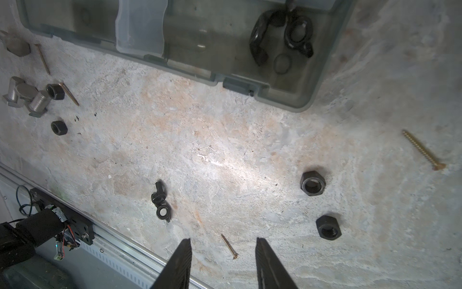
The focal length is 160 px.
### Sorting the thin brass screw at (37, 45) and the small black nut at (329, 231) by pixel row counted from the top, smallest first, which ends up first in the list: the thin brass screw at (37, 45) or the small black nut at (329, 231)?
The thin brass screw

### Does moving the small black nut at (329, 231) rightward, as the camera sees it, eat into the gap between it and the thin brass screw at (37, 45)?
No

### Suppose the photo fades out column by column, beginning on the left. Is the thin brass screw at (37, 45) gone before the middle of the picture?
Yes

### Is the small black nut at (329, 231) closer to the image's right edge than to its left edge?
Yes

